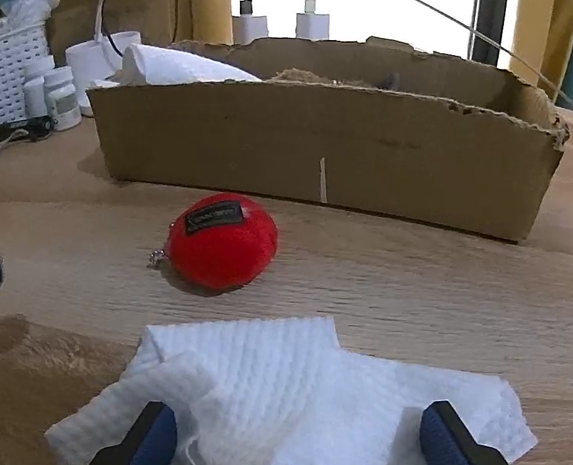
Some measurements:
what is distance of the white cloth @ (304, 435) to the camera ~10.0 centimetres
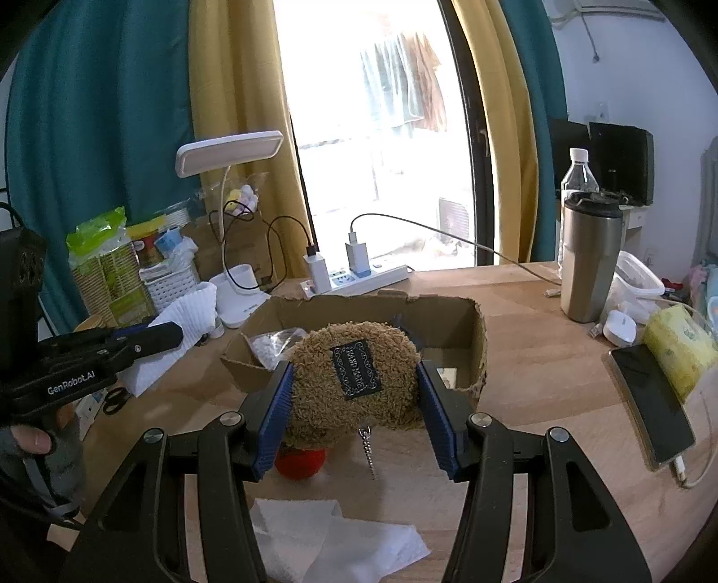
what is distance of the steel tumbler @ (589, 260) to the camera ~24.5 centimetres
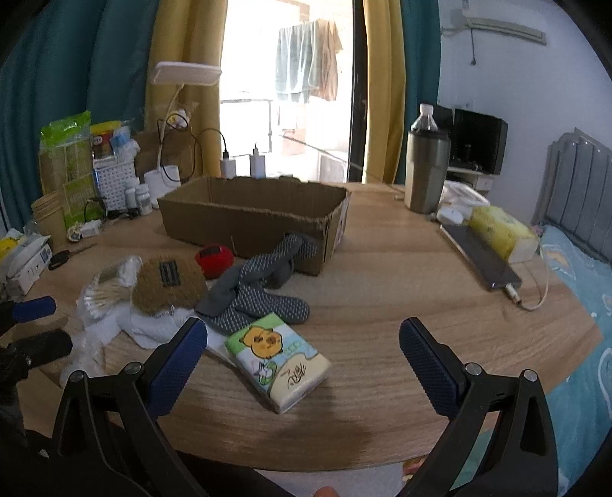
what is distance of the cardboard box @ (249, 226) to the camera ~25.1 centimetres
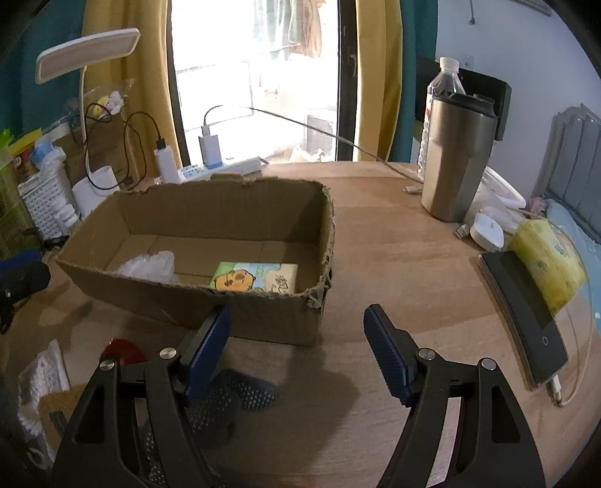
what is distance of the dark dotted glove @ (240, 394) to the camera ~11.1 centimetres
